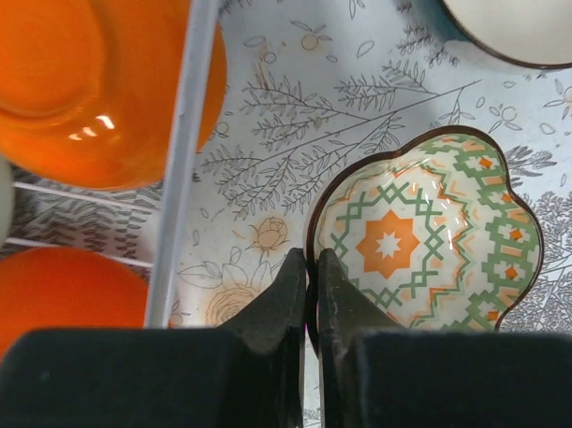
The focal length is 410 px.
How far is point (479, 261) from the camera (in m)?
0.162
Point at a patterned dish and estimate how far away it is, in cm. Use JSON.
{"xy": [429, 227], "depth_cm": 16.3}
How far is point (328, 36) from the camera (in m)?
0.213
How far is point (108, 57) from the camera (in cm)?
13.7
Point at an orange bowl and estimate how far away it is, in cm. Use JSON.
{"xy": [56, 49], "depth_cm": 13.4}
